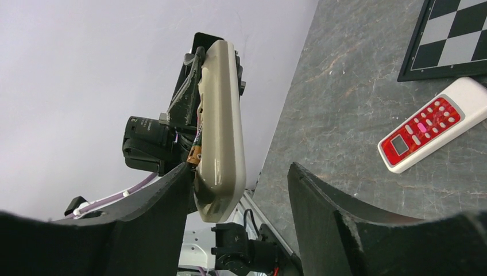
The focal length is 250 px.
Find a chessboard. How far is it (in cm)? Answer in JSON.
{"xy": [447, 50], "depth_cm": 30.0}
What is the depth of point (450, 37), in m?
0.30
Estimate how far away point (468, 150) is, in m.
0.27
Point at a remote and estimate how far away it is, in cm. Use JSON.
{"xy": [455, 110], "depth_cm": 27.5}
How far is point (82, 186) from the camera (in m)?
0.70
